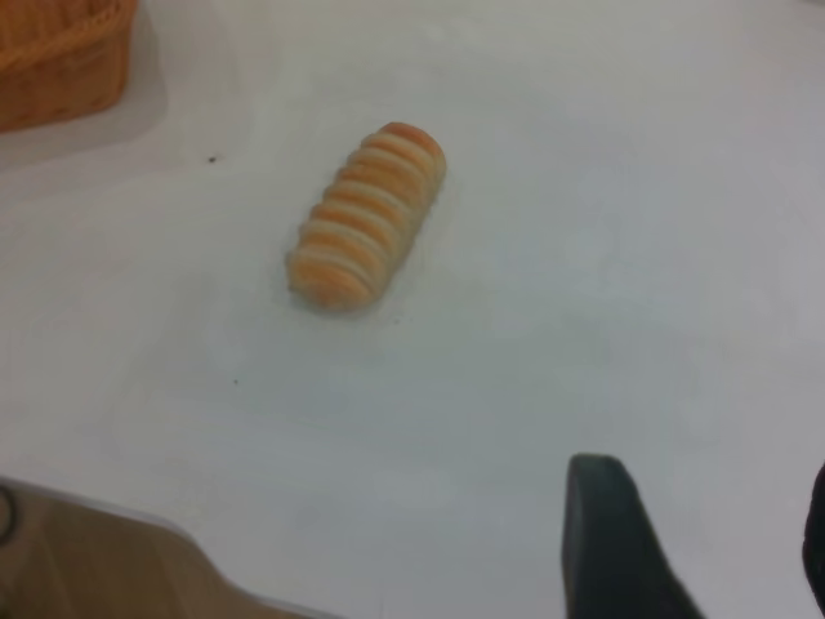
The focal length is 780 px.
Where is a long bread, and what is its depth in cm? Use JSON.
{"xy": [364, 217], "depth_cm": 47.7}
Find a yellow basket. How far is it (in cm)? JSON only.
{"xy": [58, 58], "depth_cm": 48.6}
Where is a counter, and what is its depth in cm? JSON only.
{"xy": [618, 258], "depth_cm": 52.9}
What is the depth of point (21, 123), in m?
0.535
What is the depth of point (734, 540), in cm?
43.5
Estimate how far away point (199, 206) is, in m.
0.526
